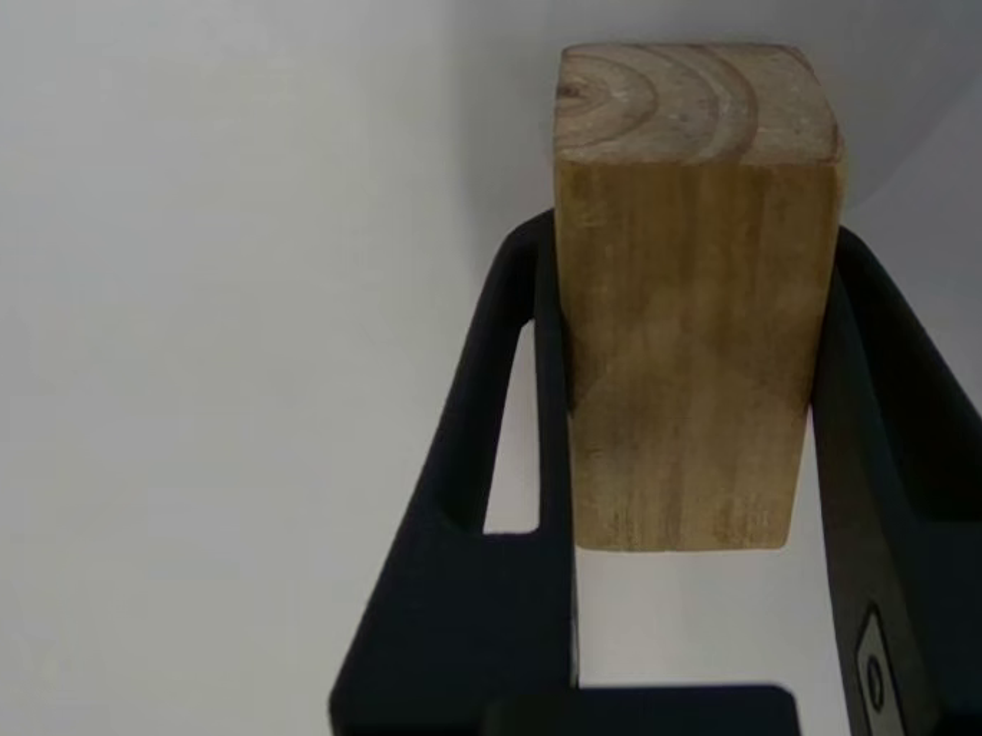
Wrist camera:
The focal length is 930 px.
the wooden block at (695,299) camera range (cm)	10.1
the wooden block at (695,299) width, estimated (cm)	2.9
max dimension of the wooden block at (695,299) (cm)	6.5
